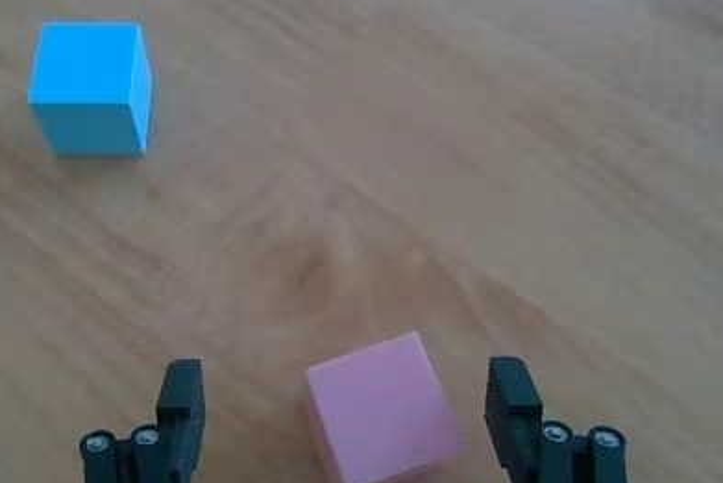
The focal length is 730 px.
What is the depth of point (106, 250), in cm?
22.1
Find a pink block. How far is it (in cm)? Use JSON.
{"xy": [381, 413], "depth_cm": 17.2}
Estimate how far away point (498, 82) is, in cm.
25.6
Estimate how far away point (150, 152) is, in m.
0.239
